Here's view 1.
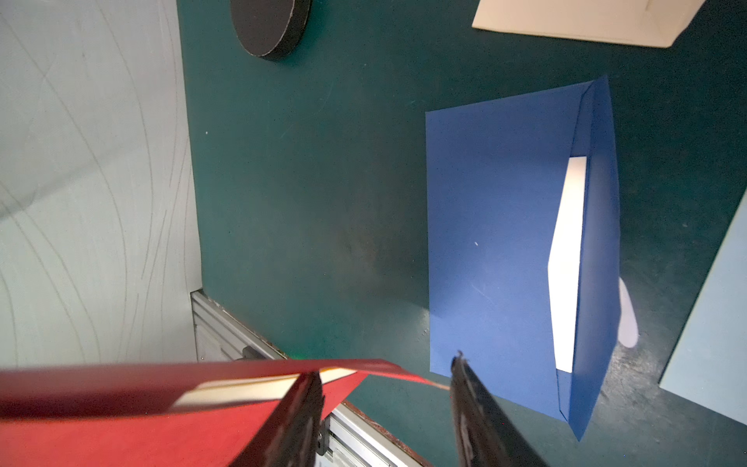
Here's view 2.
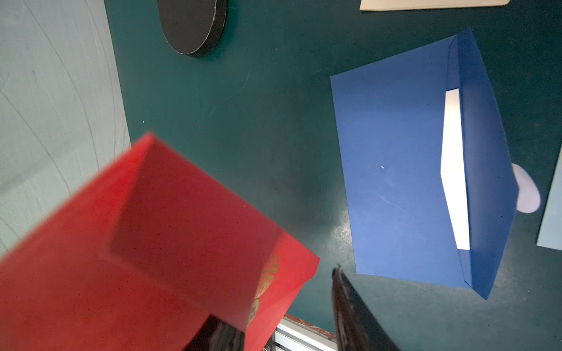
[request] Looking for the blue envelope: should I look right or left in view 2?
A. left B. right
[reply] B
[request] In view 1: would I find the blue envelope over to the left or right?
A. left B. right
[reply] B
